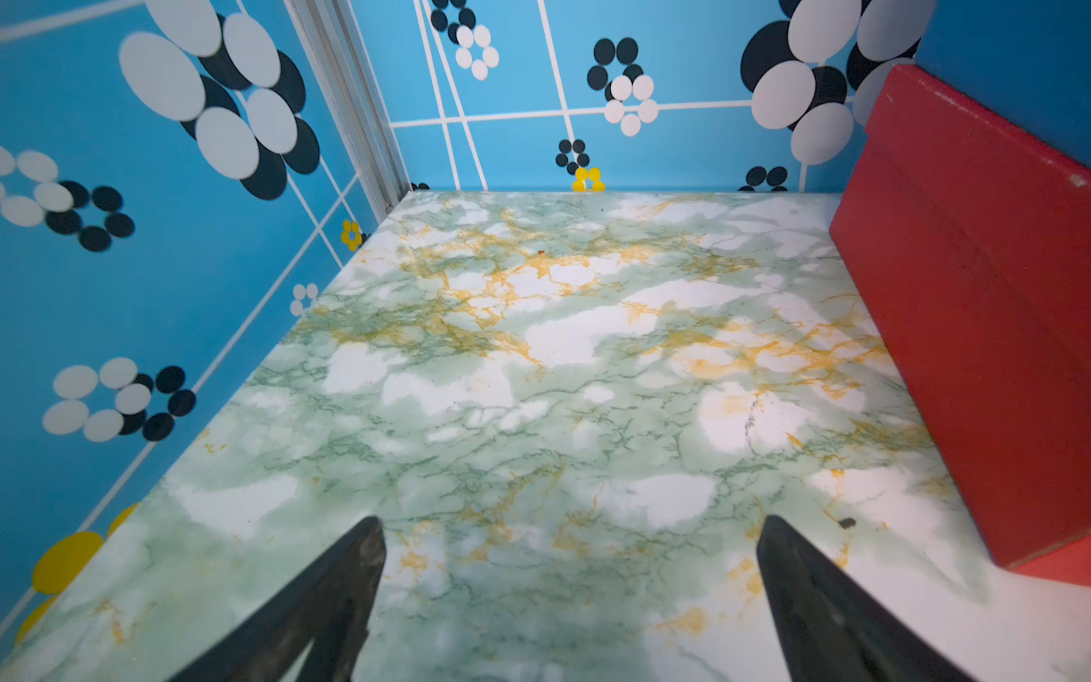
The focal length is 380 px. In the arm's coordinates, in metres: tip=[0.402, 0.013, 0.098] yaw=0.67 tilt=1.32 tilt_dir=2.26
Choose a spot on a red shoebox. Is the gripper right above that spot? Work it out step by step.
Red shoebox: pixel (960, 231)
Where the gripper would land: (576, 630)
Offset right in the picture ≈ 0.194 m
Offset up in the picture ≈ 0.129 m
Picture right, in the arm's axes = (cos(yaw), sin(yaw)) = (cos(0.67), sin(0.67)) = (0.784, 0.621)
Picture up, in the arm's axes = (-sin(yaw), cos(yaw)) = (-0.621, 0.784)
Move = offset right × picture right + offset up × picture up = 0.194 × (0.784, 0.621) + 0.129 × (-0.621, 0.784) = (0.072, 0.222) m
New position = tip + move = (0.402, 0.013) + (0.072, 0.222) = (0.474, 0.235) m
Distance to move = √(0.072² + 0.222²) = 0.233 m
Lined up (within 0.02 m)? 0.233 ≥ 0.02, so no
